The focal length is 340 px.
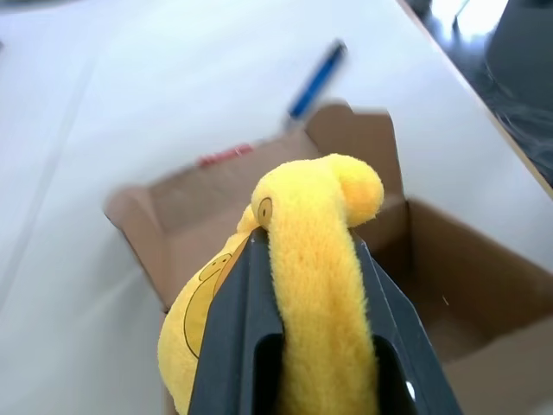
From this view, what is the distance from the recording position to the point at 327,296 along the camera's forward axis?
6.0 cm

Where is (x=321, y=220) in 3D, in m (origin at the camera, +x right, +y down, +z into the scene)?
(0.009, 0.002, 0.070)

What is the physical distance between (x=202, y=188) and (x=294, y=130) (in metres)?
0.101

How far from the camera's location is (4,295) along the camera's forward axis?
0.864 ft

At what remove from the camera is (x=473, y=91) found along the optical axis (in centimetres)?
31.9

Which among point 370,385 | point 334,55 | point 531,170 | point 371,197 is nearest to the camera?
point 370,385

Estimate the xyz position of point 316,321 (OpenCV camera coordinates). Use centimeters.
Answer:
(0.7, 1.9, 5.9)

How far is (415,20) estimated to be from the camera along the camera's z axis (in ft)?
1.364

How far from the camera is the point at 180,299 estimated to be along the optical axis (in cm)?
12.4

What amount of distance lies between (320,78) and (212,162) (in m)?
0.160

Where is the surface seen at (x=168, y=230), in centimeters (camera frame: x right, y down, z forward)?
(-8.1, 1.6, 25.7)

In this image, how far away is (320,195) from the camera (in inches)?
2.99

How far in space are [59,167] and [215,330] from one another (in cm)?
37.0

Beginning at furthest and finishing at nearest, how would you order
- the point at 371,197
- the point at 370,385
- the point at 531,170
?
the point at 531,170, the point at 371,197, the point at 370,385

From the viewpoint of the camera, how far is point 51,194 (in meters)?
0.328

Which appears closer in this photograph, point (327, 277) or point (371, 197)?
point (327, 277)

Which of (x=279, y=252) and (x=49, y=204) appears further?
(x=49, y=204)

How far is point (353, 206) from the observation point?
0.290 ft

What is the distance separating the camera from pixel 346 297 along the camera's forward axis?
0.060 metres

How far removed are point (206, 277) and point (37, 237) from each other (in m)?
0.252

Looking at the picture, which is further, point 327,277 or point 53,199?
point 53,199

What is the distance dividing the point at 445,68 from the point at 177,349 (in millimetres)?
366
